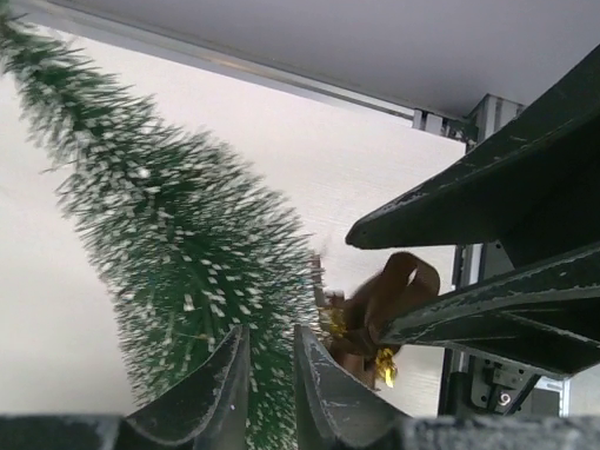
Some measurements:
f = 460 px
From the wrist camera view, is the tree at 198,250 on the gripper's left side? yes
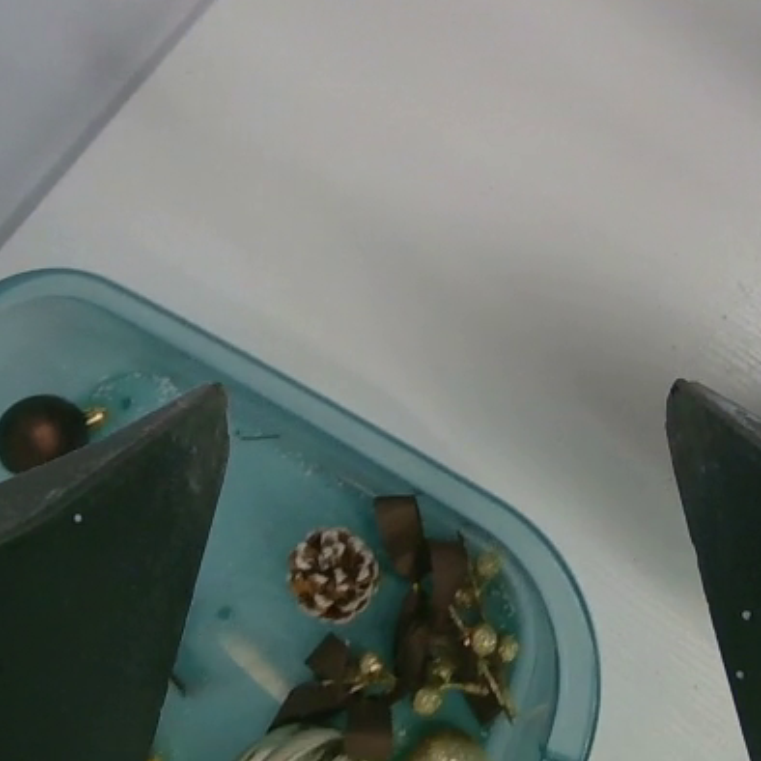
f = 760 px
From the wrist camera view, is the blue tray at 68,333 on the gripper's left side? yes
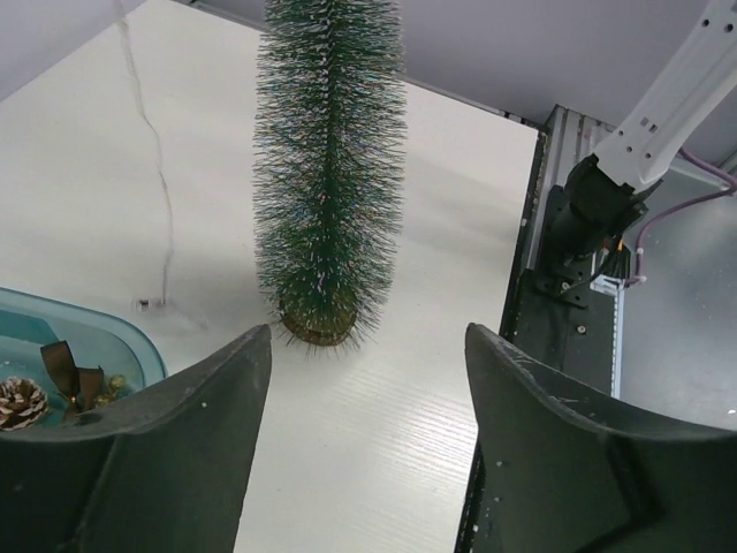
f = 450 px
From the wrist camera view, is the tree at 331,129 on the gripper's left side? yes
